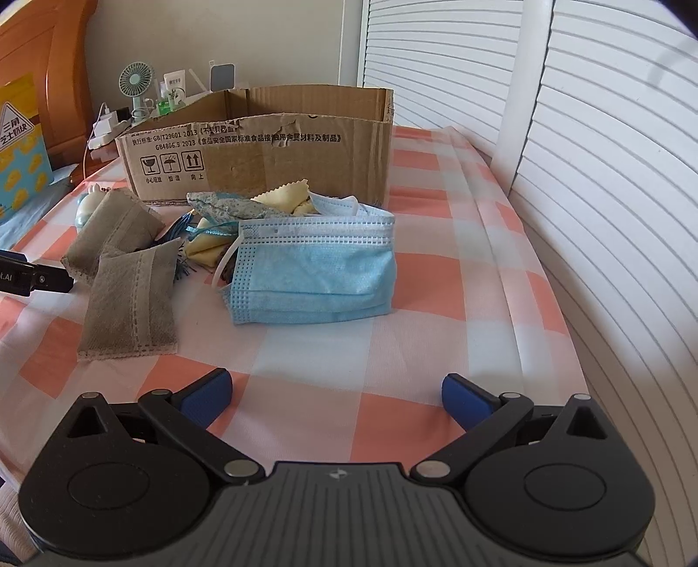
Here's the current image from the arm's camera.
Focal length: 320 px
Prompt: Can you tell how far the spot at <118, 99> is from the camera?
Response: 28.5 in

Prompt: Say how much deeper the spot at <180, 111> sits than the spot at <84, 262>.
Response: 5.2 in

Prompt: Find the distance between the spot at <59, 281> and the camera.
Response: 7.1 in

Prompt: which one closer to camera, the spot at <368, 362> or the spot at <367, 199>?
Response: the spot at <368, 362>

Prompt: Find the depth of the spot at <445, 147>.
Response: 15.9 in

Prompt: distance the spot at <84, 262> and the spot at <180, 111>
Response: 9.5 in

